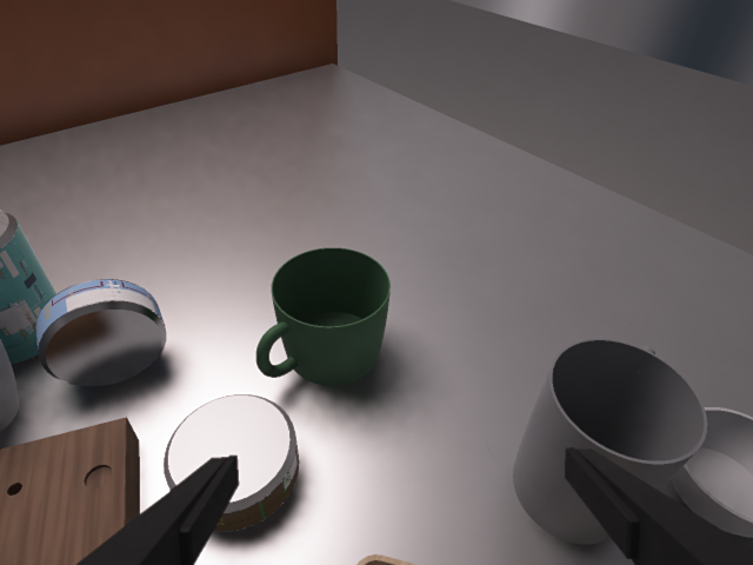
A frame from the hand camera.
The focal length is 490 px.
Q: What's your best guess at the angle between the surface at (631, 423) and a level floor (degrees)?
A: 89°
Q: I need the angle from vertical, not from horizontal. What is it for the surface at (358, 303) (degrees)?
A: 6°
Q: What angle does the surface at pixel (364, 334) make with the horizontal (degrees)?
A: 88°
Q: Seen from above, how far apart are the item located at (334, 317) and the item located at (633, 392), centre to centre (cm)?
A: 21 centimeters
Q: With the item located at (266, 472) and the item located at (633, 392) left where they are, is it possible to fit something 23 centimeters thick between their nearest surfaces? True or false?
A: false
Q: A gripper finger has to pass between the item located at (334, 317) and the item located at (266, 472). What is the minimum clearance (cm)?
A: 2 centimeters
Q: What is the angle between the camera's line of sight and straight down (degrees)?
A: 48°
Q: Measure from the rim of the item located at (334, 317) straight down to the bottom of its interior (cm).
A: 7 centimeters
